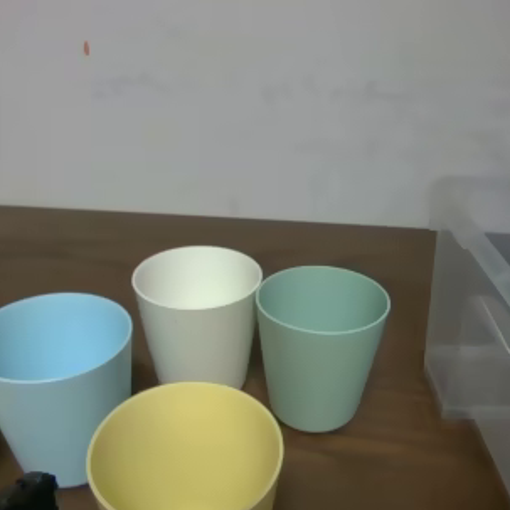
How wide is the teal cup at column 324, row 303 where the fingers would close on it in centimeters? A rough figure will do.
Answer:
I'd say 7 cm.
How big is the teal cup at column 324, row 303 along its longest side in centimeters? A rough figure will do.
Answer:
Around 10 cm long.
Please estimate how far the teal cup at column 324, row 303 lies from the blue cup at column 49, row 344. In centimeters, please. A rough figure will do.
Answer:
Close to 16 cm.
